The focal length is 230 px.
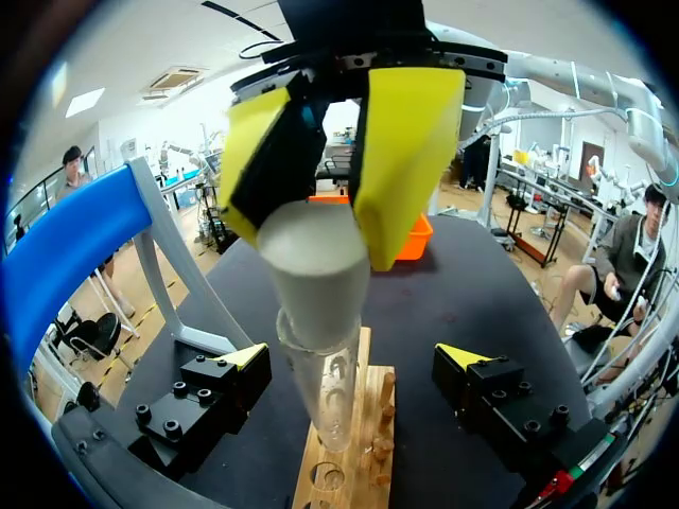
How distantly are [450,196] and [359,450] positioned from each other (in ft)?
12.652

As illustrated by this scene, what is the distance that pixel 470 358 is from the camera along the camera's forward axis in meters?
0.079

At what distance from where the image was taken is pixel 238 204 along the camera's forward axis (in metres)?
0.062

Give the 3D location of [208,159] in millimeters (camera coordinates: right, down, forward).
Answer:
(-1305, -977, 1600)

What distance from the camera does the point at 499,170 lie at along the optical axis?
1.991 m

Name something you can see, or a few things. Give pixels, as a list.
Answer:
- white stopper (315, 260)
- clear test tube (320, 387)

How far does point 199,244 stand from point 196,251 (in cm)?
18.6

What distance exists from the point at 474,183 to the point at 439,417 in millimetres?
4724

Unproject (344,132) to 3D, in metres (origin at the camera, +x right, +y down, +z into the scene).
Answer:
(-0.109, -2.345, 3.453)

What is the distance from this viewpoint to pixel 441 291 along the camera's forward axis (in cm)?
36.6

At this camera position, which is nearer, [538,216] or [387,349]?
[387,349]

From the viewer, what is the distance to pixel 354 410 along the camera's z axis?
0.198 m

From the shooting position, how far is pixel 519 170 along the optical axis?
9.604ft

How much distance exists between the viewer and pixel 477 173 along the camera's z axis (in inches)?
140.76

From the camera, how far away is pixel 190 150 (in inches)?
71.47

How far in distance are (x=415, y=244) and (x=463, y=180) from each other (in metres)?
4.392

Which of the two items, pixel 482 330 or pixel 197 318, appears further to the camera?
pixel 197 318
